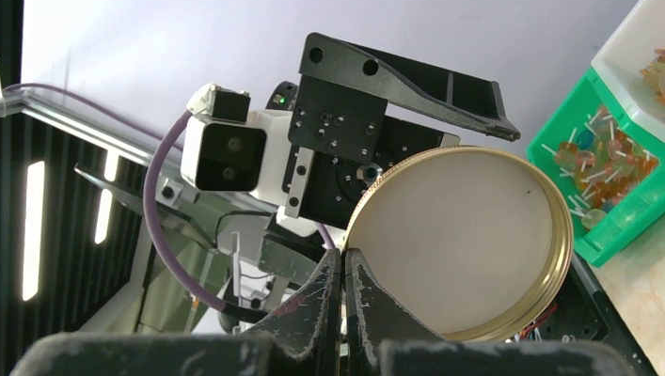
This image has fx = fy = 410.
- how far away is the surface at (97, 203) from the camera in this shot
Tell me briefly.
- That's 390.0 centimeters.
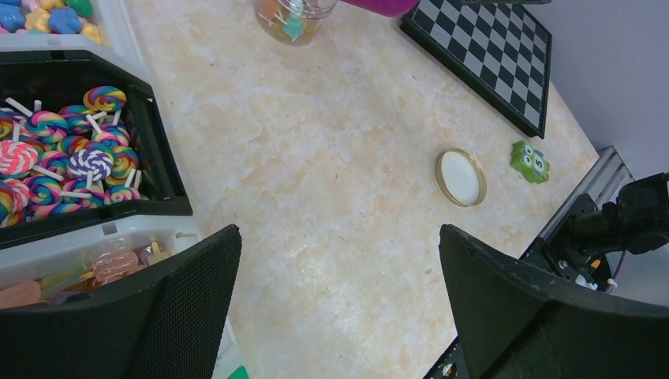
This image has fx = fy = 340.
- how far away is the surface at (254, 69) from the camera in this shot
Tell me briefly.
- That's 38.0 centimeters.
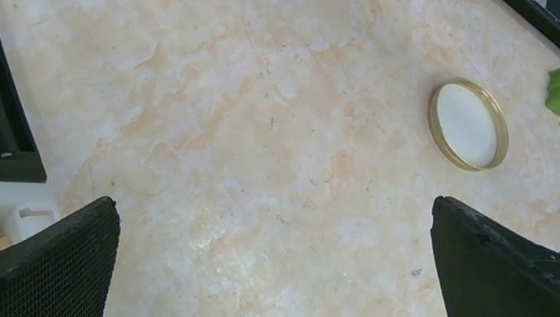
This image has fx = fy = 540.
- how far away is the surface at (436, 187) from the camera in this shot
Tell me briefly.
- That's 44.3 centimeters.
